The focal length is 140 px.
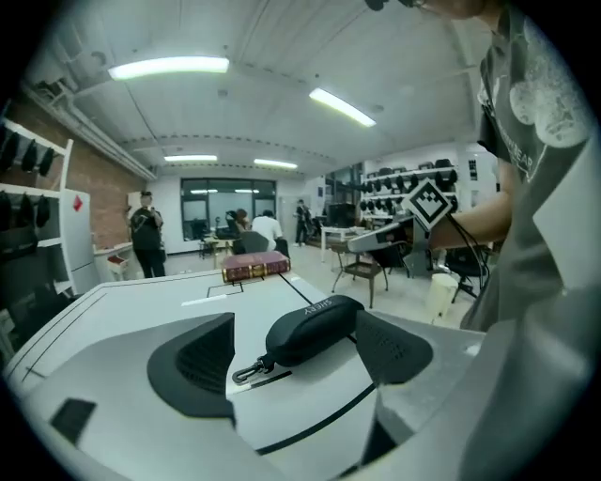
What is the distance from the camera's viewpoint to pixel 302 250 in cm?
422.7

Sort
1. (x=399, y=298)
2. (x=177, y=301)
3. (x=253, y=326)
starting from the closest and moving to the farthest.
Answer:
(x=253, y=326) < (x=177, y=301) < (x=399, y=298)

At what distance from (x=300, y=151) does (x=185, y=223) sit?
421.1 centimetres

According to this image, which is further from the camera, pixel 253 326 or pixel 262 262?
pixel 262 262

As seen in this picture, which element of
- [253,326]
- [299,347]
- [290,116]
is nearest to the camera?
[299,347]

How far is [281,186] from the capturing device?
5.444 m

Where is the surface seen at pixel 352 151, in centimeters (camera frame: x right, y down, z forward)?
(149.2, -252.6, 344.7)

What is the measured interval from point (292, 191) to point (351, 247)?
19.248 ft

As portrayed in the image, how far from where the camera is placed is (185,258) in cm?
342.6

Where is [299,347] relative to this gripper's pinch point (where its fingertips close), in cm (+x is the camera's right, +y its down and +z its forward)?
(-0.8, 7.0, 3.4)

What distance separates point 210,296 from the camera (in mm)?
317

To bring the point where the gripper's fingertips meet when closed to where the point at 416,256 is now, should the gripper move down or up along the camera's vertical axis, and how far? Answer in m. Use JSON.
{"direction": "up", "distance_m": 0.028}

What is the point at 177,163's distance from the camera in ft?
10.446

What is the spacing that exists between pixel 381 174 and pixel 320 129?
1613mm

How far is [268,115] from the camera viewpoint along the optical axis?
6.655 ft

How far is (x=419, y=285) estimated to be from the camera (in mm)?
1680

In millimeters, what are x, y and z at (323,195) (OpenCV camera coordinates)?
(1000, -1899, 5661)

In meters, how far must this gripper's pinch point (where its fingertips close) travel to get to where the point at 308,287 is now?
0.274

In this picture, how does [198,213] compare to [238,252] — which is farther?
[198,213]

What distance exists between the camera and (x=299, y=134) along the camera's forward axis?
108.49 inches

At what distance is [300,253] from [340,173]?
3.660 m

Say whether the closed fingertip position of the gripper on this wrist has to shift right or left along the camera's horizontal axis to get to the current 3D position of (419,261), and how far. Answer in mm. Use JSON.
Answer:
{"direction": "right", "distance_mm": 206}

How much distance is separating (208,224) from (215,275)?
4797mm

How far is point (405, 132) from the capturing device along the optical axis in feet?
7.107

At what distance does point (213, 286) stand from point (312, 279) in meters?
2.023

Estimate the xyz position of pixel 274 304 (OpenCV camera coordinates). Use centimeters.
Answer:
(-5.4, 14.0, 29.6)

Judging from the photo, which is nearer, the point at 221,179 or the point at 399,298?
the point at 399,298
